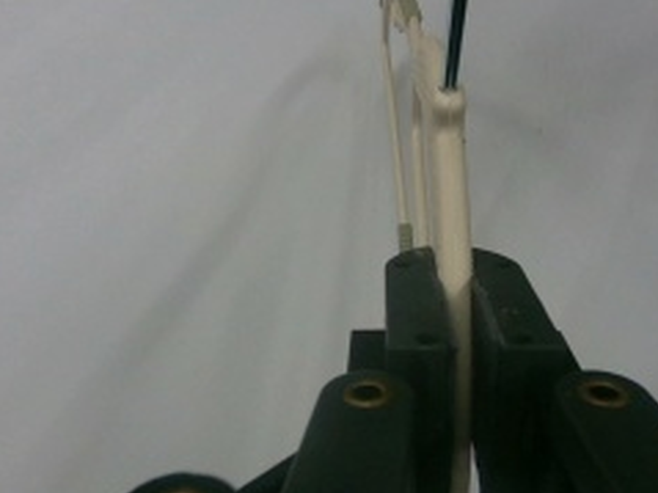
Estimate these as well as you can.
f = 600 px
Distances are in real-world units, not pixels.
Straight-line distance, the point at (598, 72) to the point at (549, 188): 4.0 in.
In the depth comparison of the point at (345, 28) and the point at (72, 161), the closer one is the point at (72, 161).
In this image, the point at (397, 50) is behind the point at (549, 188) by roughly 2.0 in.
For the point at (373, 72) versus the point at (37, 238), the deeper object is the point at (373, 72).
